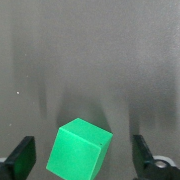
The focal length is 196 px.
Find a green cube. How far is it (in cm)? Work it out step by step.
Location: (79, 159)
Endpoints: (65, 179), (91, 123)
Size in the image = sqrt((91 - 65)^2 + (179 - 123)^2) = 62 px
True size: about 4.7 cm
Distance = focal length * true size / size in the image = 196 * 4.7 / 62 = 14.9 cm
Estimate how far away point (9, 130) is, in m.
0.199
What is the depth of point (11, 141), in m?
0.198
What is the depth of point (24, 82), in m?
0.193
